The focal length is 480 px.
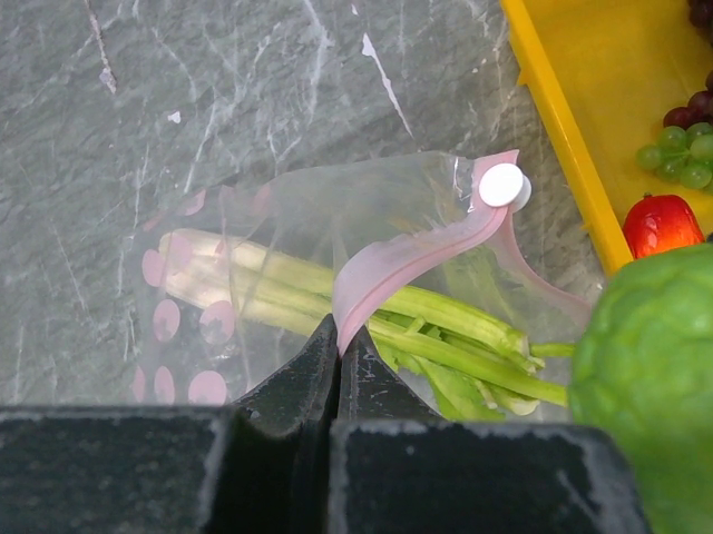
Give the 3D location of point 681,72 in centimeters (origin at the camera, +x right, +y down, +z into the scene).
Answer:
(25.1, -15.0, 36.3)

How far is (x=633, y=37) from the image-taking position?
1.219 feet

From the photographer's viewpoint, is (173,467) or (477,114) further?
(477,114)

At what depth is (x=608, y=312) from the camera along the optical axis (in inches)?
4.64

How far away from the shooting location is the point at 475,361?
9.36 inches

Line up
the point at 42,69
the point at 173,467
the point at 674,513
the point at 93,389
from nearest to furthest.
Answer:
the point at 173,467 → the point at 674,513 → the point at 93,389 → the point at 42,69

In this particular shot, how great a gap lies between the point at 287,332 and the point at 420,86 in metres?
0.226

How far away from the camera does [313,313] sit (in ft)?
1.120

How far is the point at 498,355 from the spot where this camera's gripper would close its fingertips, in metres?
0.116

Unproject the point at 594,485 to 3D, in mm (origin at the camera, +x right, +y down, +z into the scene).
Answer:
(16, 14, 31)

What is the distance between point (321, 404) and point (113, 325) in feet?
1.252

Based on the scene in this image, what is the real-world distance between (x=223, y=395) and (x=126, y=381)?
85 millimetres

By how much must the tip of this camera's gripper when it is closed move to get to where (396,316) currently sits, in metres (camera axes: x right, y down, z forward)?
(0.024, 0.008, 0.109)

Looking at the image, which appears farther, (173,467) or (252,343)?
(252,343)

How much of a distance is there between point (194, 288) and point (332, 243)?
11.8 centimetres

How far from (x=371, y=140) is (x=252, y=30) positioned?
14.9 cm

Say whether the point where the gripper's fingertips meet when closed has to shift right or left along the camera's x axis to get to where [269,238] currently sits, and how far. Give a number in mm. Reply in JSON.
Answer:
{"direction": "left", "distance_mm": 67}

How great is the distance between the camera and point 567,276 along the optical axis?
1.185ft

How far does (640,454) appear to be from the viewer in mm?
99

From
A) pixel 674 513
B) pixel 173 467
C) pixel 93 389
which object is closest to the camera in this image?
pixel 173 467

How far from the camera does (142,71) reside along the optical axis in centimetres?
43.2

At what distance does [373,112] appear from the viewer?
0.398 meters

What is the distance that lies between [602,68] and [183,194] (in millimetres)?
356

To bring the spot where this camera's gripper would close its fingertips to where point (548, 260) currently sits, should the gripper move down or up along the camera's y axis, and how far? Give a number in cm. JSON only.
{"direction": "up", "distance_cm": 2.3}

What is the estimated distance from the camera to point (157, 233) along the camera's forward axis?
0.410m

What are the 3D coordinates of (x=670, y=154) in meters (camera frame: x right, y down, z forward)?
(0.228, -0.082, 0.341)

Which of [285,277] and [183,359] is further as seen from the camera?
[183,359]
